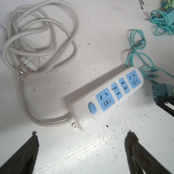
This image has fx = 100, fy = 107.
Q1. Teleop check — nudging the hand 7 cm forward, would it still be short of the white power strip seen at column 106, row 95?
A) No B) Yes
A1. B

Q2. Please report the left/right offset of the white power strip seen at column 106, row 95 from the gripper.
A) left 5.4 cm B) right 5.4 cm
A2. B

